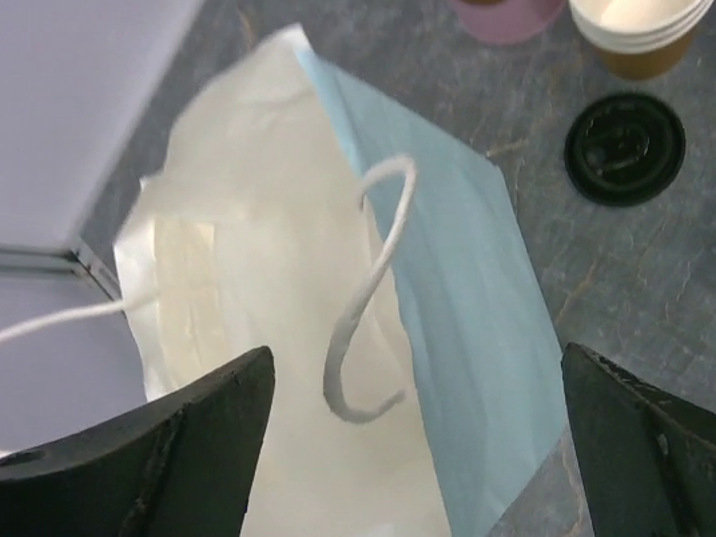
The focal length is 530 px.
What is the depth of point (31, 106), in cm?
55.8
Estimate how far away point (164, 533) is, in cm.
8.6
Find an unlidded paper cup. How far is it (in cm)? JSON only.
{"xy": [639, 15], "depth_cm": 37.7}
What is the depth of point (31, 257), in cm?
65.7
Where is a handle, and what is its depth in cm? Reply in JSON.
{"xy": [398, 164], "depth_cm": 23.4}
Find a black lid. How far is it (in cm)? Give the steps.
Location: (624, 148)
Edge pixels: (565, 149), (684, 149)
Size in pixels = 684 − 565 = 119 px
Real size ≈ 8.7 cm
Depth = focal length × real size ÷ size in pixels = 530 × 8.7 ÷ 119 = 38.7 cm
